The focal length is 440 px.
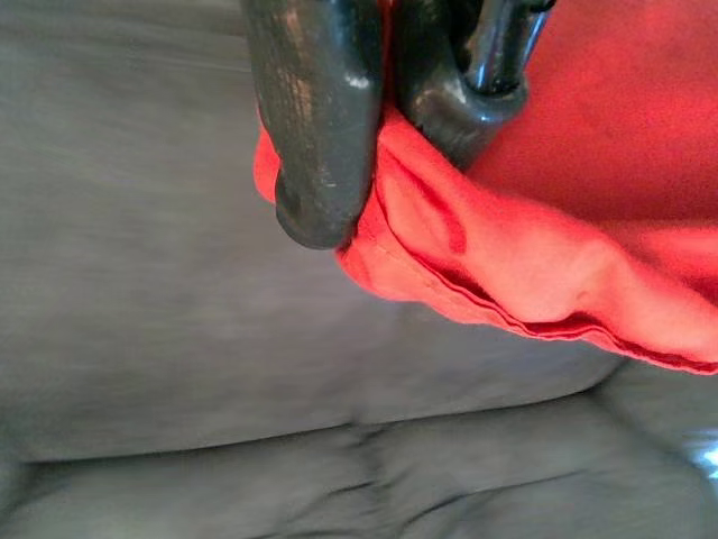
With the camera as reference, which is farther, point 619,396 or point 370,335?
point 619,396

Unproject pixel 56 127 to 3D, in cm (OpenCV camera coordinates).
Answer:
(-21.5, -9.8, 31.1)

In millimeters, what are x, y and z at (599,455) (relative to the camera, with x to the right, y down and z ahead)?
(439, 347, 813)

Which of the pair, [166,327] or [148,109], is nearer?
[148,109]

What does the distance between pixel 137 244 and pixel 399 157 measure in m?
0.356

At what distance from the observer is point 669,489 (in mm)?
810

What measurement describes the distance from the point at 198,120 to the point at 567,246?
1.098ft

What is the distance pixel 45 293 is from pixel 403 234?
0.408 metres

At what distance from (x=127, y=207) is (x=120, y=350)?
165 millimetres

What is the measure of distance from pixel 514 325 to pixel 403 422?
0.738 metres

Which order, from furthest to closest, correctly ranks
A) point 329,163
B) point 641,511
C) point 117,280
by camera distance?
point 641,511
point 117,280
point 329,163

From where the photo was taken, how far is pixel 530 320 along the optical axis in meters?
0.072

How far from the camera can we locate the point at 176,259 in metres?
0.380

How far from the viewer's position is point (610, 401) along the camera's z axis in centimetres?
85.5

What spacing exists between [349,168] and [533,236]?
28 millimetres

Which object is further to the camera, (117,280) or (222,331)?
(222,331)

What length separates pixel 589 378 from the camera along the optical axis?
827 millimetres

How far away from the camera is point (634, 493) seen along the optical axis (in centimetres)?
79.9

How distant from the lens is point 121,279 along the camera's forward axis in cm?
37.7

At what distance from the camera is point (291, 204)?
0.074m

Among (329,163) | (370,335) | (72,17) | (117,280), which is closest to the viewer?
(329,163)

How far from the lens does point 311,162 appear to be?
2.40 inches

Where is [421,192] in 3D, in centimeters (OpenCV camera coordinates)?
(0.8, -1.0, 6.2)
